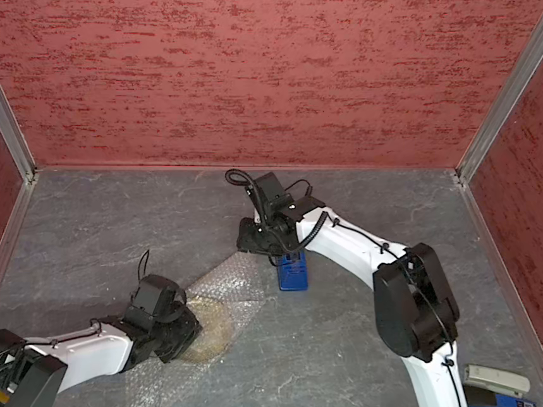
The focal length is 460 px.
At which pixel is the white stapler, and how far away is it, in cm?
(509, 383), 84.3 cm
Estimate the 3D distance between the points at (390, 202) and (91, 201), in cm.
76.6
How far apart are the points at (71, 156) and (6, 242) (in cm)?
28.1
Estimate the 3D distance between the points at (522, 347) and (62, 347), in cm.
89.6
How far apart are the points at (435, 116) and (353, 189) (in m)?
0.265
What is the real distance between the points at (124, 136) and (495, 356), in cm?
97.8
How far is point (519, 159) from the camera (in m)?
1.055
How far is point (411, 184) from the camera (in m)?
1.209
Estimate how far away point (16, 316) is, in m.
0.968
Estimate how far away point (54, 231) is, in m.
1.106
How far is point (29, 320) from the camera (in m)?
0.961
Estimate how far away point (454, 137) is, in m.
1.191
